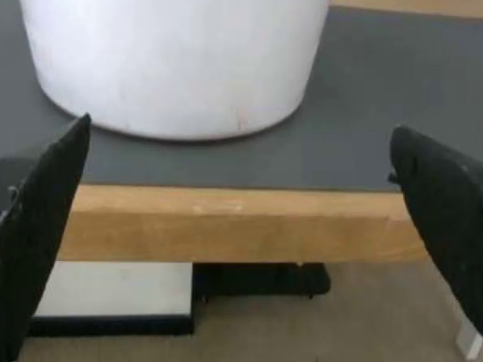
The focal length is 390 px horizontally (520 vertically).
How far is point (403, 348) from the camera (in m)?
1.115
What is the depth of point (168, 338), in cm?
107.7
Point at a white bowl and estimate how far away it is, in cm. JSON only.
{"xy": [175, 14], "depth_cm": 19.0}
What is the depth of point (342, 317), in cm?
118.3
